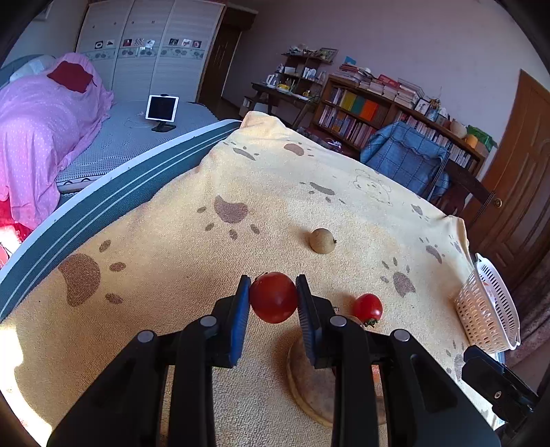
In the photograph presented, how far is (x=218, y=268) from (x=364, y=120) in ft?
6.133

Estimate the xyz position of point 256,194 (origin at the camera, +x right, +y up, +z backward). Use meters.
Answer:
(-0.020, 0.040, -0.259)

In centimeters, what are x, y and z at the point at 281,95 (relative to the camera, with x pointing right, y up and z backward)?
(8.7, 143.3, -198.6)

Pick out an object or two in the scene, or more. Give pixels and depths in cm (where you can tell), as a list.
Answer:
- pink-covered bed (41,131)
- brown plate (311,389): 10.0 cm
- red tomato (274,297): 10.8 cm
- small brown round fruit (321,241): 21.2 cm

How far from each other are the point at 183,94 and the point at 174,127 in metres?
2.290

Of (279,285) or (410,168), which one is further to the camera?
(410,168)

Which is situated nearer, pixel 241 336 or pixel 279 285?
pixel 241 336

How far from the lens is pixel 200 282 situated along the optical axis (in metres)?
0.156

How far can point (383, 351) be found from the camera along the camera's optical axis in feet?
0.209

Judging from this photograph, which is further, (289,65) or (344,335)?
(289,65)

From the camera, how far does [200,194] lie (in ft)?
0.740

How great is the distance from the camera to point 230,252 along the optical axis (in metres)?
0.186

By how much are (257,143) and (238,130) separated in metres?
0.053

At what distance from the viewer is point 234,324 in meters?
0.077

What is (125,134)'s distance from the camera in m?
0.976

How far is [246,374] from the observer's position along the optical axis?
11.4 cm

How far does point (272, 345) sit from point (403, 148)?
144.3 centimetres

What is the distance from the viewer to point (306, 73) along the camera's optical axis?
203.3 centimetres
